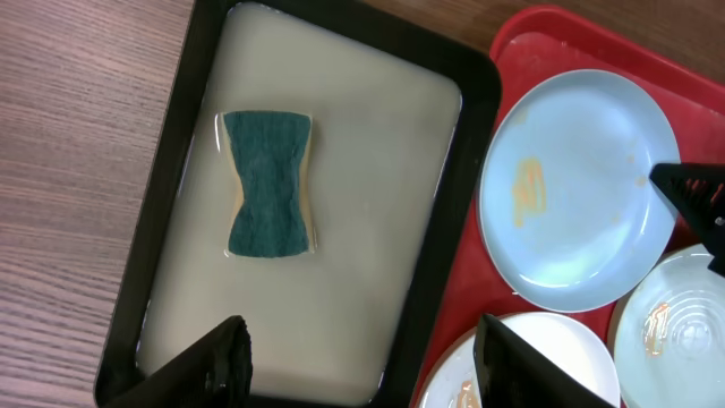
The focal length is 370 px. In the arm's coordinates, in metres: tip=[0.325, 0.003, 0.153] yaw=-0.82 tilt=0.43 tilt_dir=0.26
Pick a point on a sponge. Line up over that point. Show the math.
Sponge: at (269, 185)
Going straight down, the gripper lands at: (311, 237)
Offset right in the picture ≈ -0.026 m
Offset up in the picture ≈ 0.035 m
Picture right, in the arm's axes = (cos(yaw), sin(yaw)) = (cos(-0.82), sin(-0.82)) = (0.682, -0.731)
Picture up, in the arm's axes = (-sin(yaw), cos(yaw)) = (0.731, 0.682)
Move = offset right × picture right + offset up × picture up = -0.026 × (0.682, -0.731) + 0.035 × (0.731, 0.682) = (0.008, 0.043) m
New position = tip + move = (0.325, 0.003) + (0.008, 0.043) = (0.333, 0.046) m
Distance to move = √(0.008² + 0.043²) = 0.044 m
Lined up before the move (within 0.02 m)? 0.044 ≥ 0.02, so no
